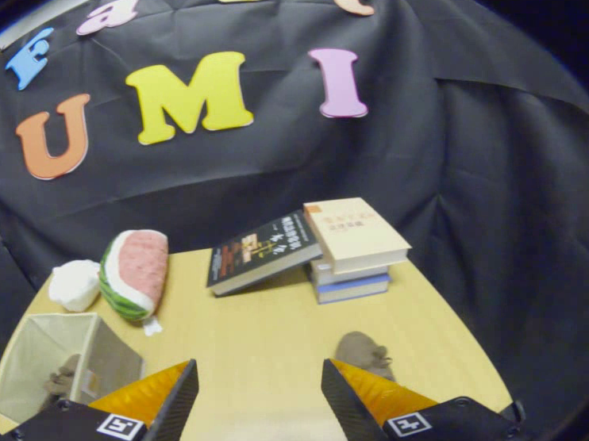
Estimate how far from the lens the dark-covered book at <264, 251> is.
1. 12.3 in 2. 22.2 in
2. 22.2 in
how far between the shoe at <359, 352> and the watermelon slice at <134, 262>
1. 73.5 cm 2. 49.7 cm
2. 49.7 cm
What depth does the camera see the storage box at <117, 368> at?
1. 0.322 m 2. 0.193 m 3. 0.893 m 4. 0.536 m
1. 0.322 m
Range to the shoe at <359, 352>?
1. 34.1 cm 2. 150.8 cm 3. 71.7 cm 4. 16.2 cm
1. 34.1 cm
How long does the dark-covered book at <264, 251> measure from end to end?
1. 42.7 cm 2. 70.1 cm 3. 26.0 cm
3. 26.0 cm
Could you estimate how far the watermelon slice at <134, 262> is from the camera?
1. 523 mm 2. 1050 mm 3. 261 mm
1. 523 mm
